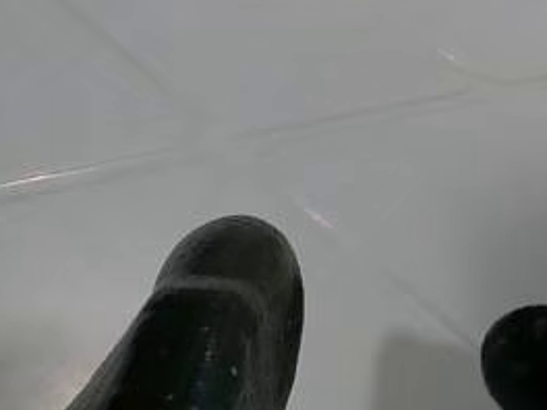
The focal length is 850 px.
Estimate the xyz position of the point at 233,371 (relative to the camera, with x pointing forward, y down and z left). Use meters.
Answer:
(0.069, 0.014, 0.003)

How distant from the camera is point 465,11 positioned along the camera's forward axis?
33.6 centimetres

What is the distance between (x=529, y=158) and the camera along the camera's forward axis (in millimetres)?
256

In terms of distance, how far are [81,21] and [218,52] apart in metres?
0.04

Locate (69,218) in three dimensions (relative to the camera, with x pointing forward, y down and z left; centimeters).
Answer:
(17.4, 0.3, 4.0)

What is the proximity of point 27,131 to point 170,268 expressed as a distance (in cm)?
10.9

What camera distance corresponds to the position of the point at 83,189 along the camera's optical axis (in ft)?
0.60

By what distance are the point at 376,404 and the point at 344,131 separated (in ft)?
0.31

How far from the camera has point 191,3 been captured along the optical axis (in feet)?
0.85

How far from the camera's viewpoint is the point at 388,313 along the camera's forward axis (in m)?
0.18

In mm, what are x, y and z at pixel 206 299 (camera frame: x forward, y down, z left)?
(76, 8, 6)

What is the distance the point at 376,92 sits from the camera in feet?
0.84

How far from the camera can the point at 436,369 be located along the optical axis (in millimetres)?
171

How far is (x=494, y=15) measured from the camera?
1.125 feet

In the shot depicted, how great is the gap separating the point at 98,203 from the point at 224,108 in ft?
0.18

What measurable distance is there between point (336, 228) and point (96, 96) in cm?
6.6

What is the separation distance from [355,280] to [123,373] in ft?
0.39

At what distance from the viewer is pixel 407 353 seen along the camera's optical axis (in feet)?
0.57
